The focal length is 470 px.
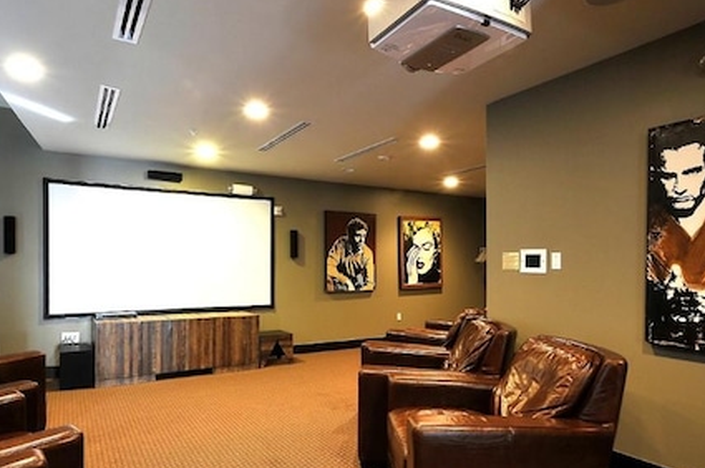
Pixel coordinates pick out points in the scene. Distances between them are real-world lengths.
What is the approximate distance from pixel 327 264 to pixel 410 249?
1.59m

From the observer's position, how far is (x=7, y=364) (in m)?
3.24

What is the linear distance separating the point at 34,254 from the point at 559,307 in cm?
528

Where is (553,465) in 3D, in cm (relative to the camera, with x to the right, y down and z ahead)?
(79, 92, 189)

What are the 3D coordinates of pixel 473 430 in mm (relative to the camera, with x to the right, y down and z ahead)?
(472, 768, 1854)

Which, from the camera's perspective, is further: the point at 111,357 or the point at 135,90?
the point at 111,357

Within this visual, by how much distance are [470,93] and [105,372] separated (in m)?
4.56

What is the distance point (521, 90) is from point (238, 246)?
13.8 ft

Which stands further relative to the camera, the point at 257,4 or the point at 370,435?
the point at 370,435

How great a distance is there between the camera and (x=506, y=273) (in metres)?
3.57

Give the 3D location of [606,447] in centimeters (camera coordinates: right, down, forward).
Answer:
(102, 86, 193)

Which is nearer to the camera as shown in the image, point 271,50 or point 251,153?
point 271,50

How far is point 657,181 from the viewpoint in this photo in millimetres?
2654

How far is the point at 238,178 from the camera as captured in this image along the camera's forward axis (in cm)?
641

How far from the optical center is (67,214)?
5.24 m

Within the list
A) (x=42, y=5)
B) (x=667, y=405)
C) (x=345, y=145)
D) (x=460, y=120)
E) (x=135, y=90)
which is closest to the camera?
(x=42, y=5)

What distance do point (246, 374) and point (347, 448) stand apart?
8.46 feet

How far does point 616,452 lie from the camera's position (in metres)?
2.89

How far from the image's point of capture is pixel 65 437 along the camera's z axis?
1.84 m

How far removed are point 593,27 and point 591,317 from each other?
1705 millimetres

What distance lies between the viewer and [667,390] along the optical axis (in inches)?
104

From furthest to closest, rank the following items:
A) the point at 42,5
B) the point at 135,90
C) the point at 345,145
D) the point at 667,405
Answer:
the point at 345,145
the point at 135,90
the point at 667,405
the point at 42,5

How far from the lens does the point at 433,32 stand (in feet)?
5.51
